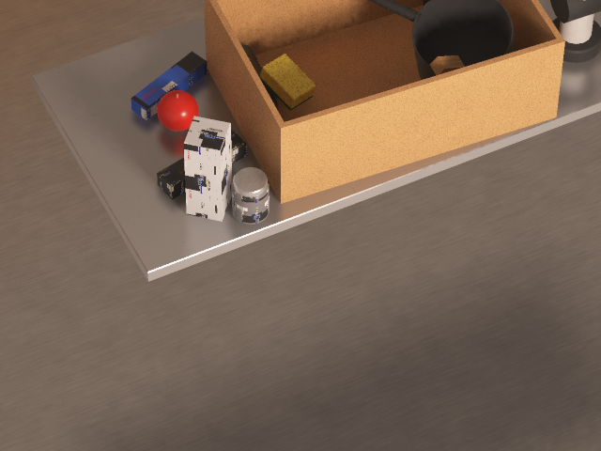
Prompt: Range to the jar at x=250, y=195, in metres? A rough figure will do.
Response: 5.1 metres

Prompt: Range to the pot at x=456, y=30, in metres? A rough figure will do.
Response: 5.4 metres

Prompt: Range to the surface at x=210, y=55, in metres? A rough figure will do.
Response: 5.4 metres

